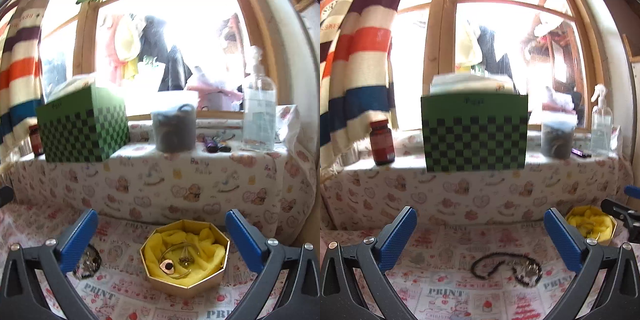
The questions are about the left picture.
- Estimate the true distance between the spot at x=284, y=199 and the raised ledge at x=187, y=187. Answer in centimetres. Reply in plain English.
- Measured in 3D, the distance from the spot at x=284, y=199 to the raised ledge at x=187, y=187 is 21.0 cm.
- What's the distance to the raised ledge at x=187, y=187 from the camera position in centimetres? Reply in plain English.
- Looking through the camera, the raised ledge at x=187, y=187 is about 25.4 cm away.
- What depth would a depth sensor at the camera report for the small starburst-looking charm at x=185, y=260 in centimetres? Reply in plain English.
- Measured from the camera, the small starburst-looking charm at x=185, y=260 is 17.9 cm away.
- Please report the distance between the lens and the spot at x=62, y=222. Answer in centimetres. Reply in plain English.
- As far as I can tell, the spot at x=62, y=222 is 28.5 cm from the camera.
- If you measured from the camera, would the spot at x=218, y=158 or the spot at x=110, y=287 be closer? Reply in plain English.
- Between the spot at x=218, y=158 and the spot at x=110, y=287, the one closer to the camera is the spot at x=110, y=287.
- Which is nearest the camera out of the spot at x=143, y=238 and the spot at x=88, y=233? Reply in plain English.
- Comparing the spot at x=143, y=238 with the spot at x=88, y=233, the nearer to the camera is the spot at x=88, y=233.
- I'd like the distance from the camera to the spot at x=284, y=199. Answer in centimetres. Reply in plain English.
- Relative to the camera, the spot at x=284, y=199 sits at a depth of 21.8 cm.
